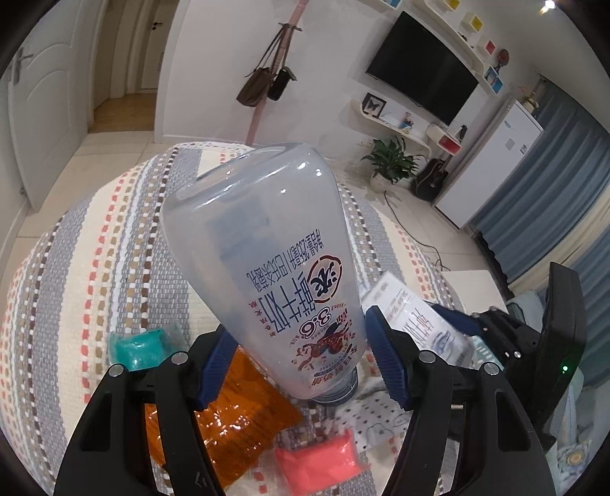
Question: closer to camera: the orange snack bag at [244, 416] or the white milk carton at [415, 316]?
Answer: orange snack bag

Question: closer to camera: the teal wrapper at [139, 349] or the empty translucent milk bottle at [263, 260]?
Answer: empty translucent milk bottle

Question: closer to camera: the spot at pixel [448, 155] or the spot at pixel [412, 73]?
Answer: spot at pixel [412, 73]

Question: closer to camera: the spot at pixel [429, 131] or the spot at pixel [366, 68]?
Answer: spot at pixel [366, 68]

